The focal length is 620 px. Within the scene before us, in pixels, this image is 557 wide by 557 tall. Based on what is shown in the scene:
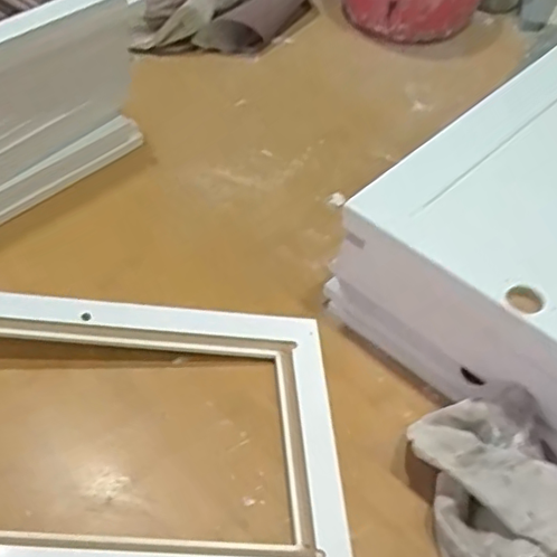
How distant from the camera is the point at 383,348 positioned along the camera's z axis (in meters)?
0.596

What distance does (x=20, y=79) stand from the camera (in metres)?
0.564

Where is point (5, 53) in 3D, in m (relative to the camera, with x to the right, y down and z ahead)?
(-0.235, -0.190, 0.541)

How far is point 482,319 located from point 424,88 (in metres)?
0.402

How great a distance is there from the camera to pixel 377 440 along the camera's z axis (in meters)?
0.526

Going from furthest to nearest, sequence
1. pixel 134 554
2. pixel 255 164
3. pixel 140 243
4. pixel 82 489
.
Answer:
pixel 255 164 > pixel 140 243 > pixel 82 489 > pixel 134 554

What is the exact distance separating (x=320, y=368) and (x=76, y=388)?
21.6 cm

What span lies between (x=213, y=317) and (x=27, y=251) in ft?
0.674

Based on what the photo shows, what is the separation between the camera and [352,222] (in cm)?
55.9

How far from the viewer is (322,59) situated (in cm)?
87.6

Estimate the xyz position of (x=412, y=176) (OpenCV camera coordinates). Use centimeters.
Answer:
(10.5, -7.8, 56.4)

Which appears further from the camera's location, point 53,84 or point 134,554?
point 53,84

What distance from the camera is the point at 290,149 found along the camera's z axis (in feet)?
2.509

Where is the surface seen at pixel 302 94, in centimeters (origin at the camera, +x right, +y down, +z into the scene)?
(2.2, -21.5, 82.5)

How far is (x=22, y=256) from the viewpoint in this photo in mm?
597

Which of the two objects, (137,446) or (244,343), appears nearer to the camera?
(137,446)

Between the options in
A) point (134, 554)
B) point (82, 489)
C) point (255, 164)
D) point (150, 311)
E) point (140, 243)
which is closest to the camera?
point (134, 554)

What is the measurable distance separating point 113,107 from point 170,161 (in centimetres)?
8.3

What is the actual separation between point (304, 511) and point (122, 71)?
0.476 m

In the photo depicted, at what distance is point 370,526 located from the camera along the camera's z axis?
0.473m

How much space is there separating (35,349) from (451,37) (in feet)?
2.280

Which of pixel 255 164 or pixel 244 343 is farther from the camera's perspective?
pixel 255 164

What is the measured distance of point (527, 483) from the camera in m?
0.473
